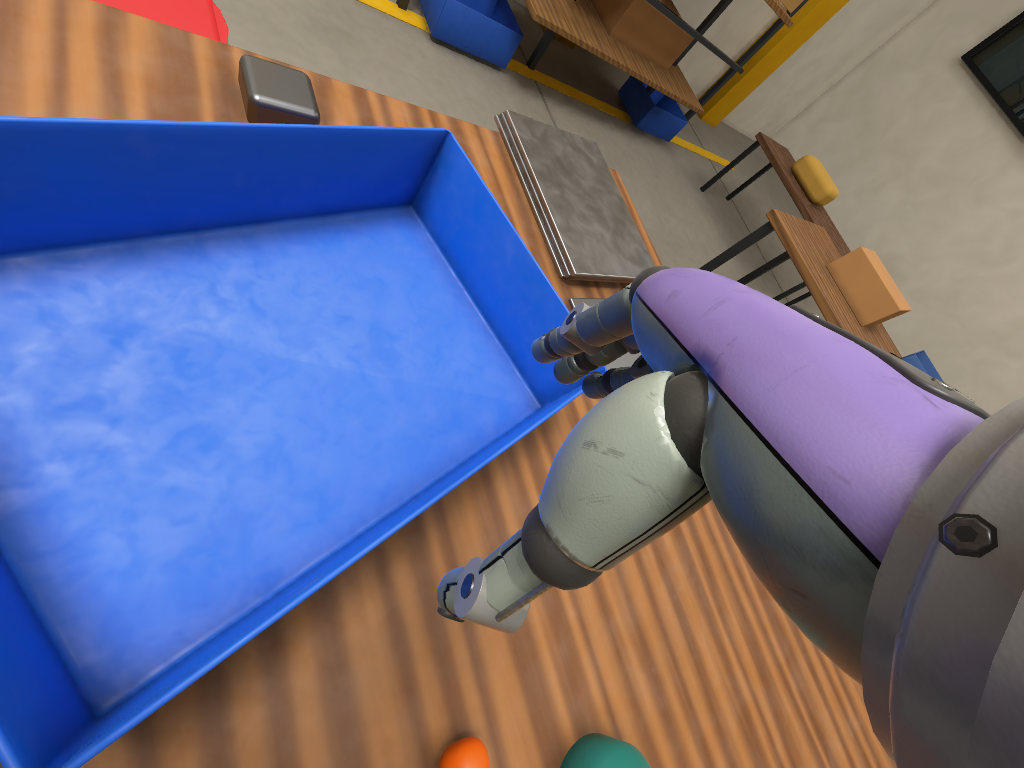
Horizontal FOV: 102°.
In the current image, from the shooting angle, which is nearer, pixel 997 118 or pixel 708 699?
pixel 708 699

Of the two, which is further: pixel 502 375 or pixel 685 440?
pixel 502 375

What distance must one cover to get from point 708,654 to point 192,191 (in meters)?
0.92

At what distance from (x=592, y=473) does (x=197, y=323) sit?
0.51 metres

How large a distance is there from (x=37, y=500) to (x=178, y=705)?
0.646 ft

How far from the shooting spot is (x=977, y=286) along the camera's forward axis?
4.87 meters

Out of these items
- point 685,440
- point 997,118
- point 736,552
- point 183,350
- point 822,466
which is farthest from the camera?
point 997,118

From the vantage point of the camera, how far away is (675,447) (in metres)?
0.08

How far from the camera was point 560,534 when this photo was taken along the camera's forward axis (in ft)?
0.31

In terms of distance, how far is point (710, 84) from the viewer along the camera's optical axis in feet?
16.21

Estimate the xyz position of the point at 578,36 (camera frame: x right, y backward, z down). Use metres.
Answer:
(0.395, -2.484, -2.066)

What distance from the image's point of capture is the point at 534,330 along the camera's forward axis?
23.92 inches

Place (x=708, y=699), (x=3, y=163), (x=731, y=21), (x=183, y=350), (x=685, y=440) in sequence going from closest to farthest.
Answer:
(x=685, y=440)
(x=3, y=163)
(x=183, y=350)
(x=708, y=699)
(x=731, y=21)

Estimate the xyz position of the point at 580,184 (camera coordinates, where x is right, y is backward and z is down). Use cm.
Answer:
(15.6, -95.0, -45.4)

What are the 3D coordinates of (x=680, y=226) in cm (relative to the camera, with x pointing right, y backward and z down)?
(139.4, -345.7, -130.3)

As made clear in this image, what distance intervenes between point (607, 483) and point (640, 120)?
4387 mm

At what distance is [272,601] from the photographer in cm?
35.0

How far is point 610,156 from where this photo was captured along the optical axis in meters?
3.24

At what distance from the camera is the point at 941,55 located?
4.88 metres

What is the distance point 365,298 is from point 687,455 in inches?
21.79

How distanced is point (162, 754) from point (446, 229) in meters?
0.64

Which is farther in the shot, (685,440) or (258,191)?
(258,191)

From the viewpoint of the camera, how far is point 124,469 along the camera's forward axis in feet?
1.20
